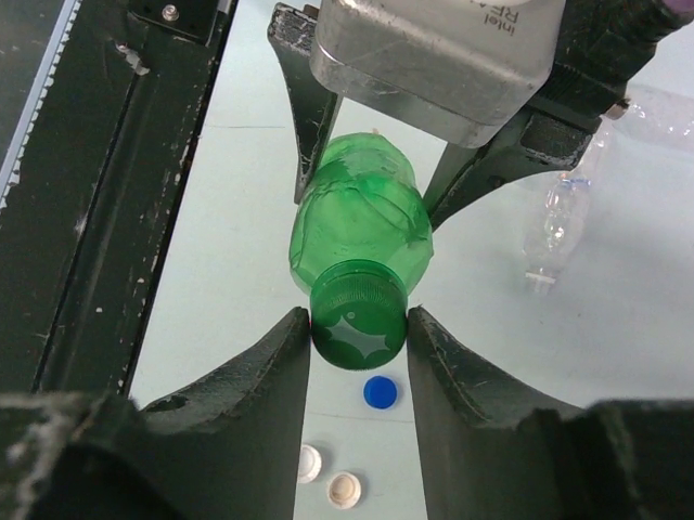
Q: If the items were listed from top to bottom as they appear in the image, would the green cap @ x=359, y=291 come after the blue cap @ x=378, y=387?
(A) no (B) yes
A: A
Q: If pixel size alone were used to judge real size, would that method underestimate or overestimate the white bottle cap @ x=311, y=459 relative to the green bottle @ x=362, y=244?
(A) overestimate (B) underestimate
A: B
